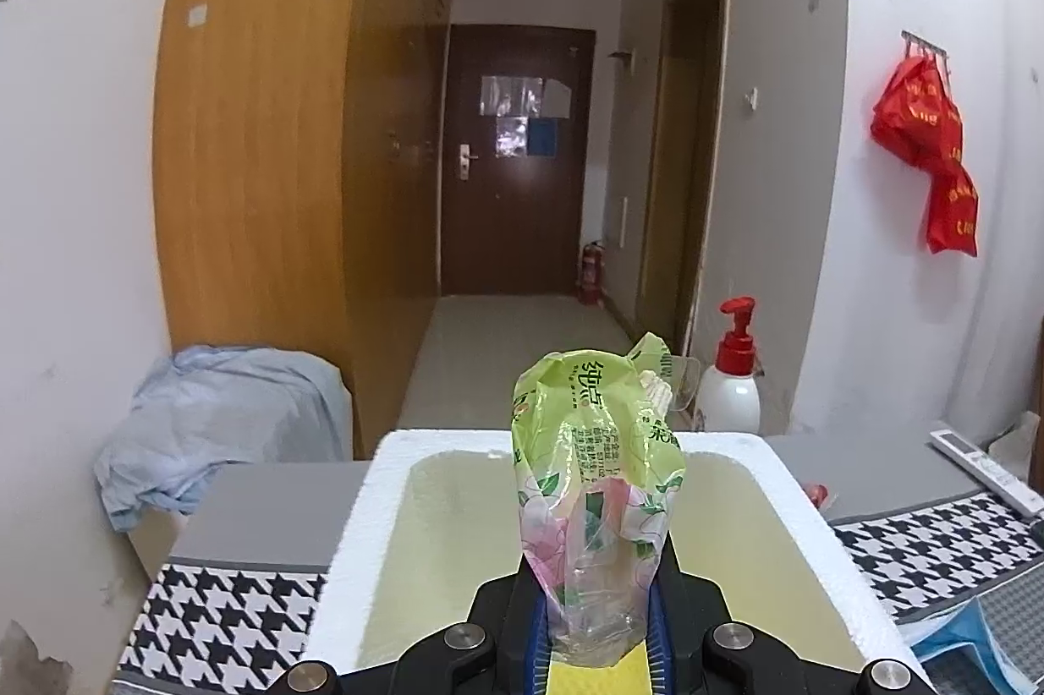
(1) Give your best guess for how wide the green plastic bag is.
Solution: 3.2 centimetres
